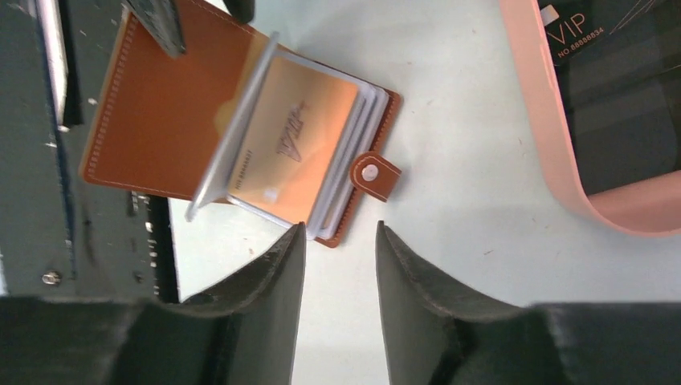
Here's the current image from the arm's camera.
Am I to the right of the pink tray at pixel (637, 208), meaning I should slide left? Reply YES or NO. NO
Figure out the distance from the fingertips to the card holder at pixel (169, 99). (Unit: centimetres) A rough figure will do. Around 11 cm, I'd say.
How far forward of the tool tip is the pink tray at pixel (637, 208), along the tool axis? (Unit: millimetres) 34 mm.
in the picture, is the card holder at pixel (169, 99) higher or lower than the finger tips In the picture, the card holder at pixel (169, 99) appears higher than the finger tips.
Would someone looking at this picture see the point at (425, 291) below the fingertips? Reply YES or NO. YES.
